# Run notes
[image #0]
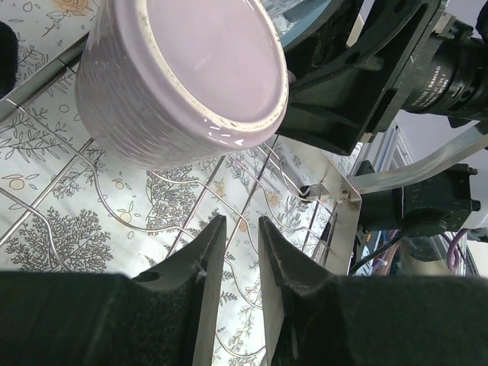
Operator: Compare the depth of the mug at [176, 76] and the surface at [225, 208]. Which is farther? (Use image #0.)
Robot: the surface at [225, 208]
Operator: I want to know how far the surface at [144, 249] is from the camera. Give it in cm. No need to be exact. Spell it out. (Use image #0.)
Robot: twenty-three centimetres
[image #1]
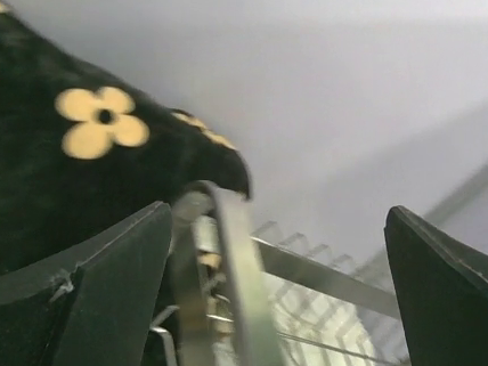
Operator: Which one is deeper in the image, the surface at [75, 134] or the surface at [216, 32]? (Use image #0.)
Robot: the surface at [75, 134]
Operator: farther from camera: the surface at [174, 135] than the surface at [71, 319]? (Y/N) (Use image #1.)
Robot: Y
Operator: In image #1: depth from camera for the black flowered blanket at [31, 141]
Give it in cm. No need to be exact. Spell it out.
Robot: forty-five centimetres
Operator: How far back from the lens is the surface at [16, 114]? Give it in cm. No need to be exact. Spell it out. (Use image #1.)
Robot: forty-five centimetres
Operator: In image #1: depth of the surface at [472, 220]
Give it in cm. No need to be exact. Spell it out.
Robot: one hundred one centimetres
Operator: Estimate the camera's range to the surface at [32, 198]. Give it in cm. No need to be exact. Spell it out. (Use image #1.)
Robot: forty-five centimetres
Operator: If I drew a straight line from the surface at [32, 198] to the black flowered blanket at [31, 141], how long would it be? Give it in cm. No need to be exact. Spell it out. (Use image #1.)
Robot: six centimetres
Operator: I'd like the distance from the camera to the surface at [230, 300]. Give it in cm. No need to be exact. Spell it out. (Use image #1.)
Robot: twenty-two centimetres
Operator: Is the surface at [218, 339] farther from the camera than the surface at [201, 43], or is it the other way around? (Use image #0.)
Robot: the surface at [218, 339]
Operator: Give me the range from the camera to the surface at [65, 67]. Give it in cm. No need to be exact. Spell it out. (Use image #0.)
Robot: twenty-two centimetres
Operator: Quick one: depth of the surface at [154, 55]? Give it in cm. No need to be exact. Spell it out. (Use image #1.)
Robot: seventy-two centimetres
